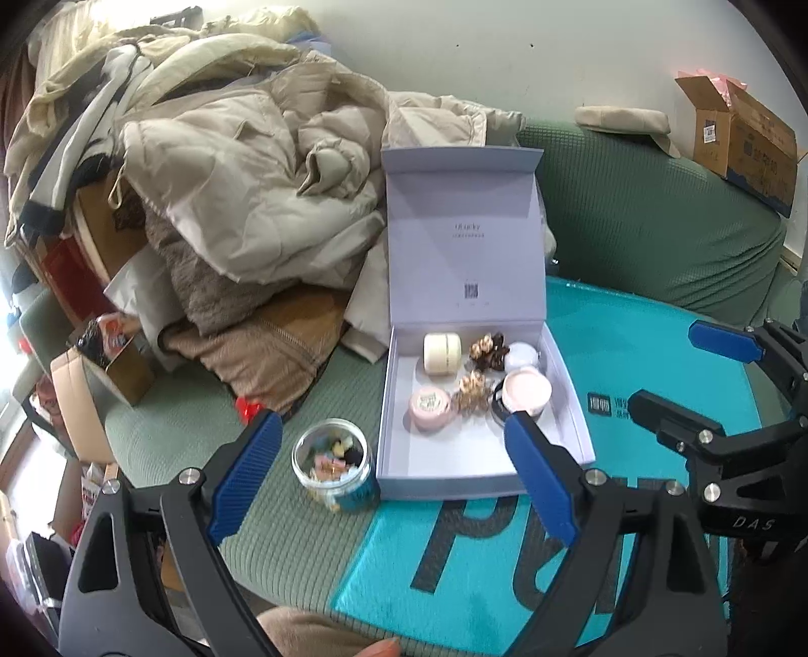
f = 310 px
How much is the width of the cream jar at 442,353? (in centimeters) Looks like 4.8 centimeters.
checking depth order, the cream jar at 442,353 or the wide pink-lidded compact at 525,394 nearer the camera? Closer: the wide pink-lidded compact
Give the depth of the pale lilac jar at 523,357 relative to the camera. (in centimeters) It's about 37.6 centimeters away.
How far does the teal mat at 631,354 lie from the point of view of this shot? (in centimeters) Somewhere near 39.6 centimeters.
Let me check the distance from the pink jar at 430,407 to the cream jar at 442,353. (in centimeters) Best guess: 7.6 centimeters.
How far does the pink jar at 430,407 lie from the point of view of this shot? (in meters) Looks like 0.336 meters.
